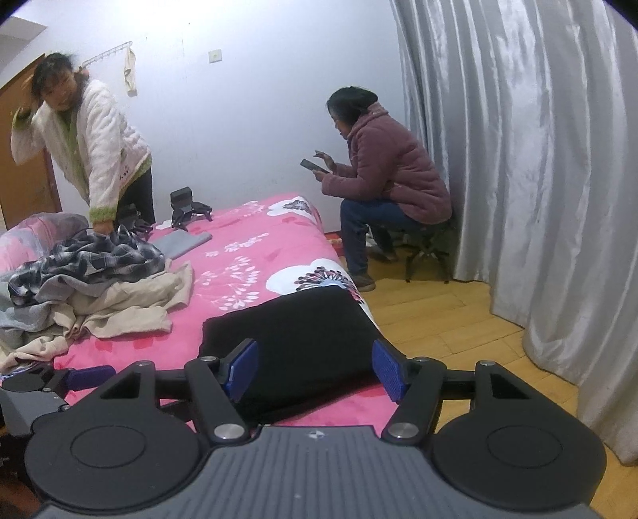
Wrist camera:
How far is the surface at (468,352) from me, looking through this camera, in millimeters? roughly 966mm
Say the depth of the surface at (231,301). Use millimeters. roughly 504mm
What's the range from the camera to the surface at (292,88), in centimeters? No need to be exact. roughly 155cm
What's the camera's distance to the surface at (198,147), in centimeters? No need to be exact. roughly 163cm
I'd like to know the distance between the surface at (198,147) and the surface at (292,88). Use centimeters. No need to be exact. roughly 68cm
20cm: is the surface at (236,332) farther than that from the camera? yep
